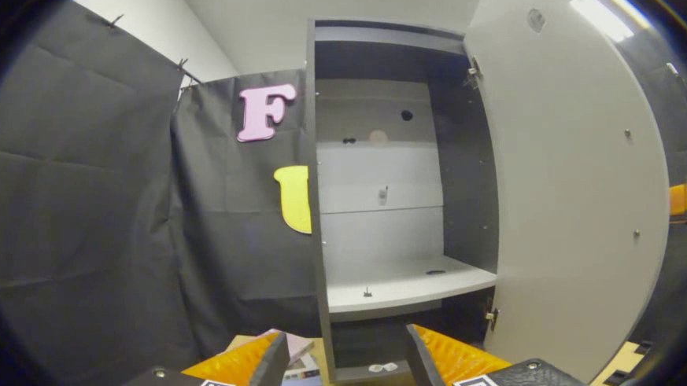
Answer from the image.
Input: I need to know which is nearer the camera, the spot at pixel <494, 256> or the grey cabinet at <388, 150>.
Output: spot at pixel <494, 256>
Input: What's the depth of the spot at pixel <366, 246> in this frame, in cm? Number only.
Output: 70.3
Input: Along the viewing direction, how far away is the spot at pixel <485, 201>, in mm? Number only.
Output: 519
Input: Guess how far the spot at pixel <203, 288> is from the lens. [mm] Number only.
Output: 865
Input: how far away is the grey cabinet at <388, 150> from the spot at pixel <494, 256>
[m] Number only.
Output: 0.448
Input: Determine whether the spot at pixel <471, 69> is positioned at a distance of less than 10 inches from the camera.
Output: No
